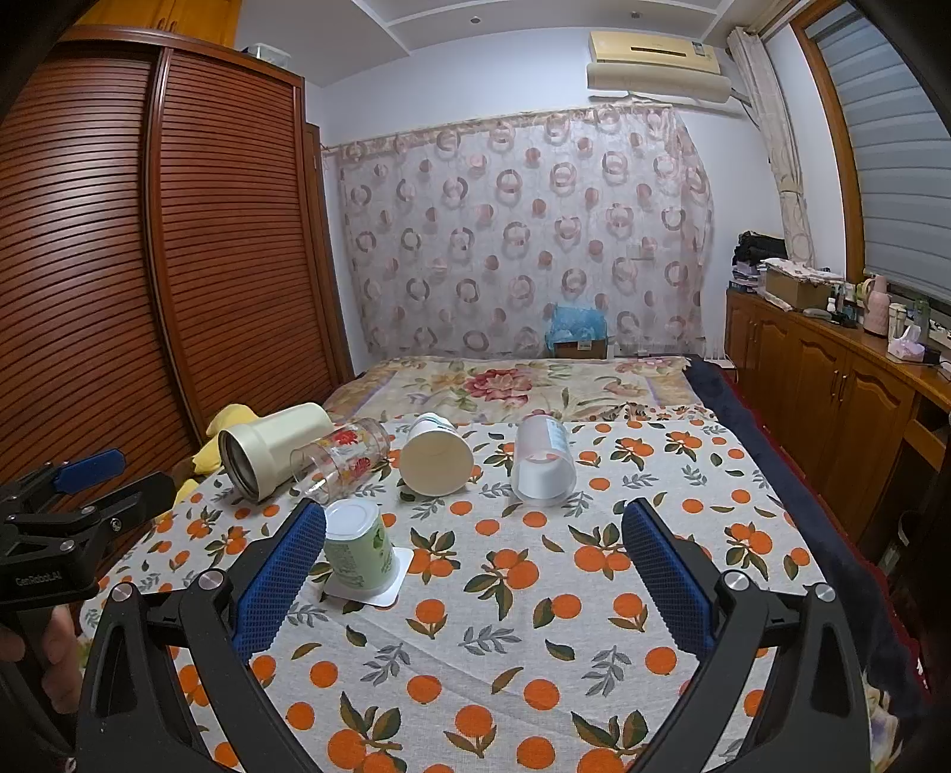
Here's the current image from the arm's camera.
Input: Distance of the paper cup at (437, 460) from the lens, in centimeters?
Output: 34.3 cm
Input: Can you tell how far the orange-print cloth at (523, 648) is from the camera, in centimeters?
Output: 19.1 cm
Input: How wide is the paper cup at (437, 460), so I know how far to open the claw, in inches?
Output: 2.8 in
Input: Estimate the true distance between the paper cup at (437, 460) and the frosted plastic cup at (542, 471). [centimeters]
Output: 10.0 cm
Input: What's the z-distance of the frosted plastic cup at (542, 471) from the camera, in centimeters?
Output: 30.9 cm
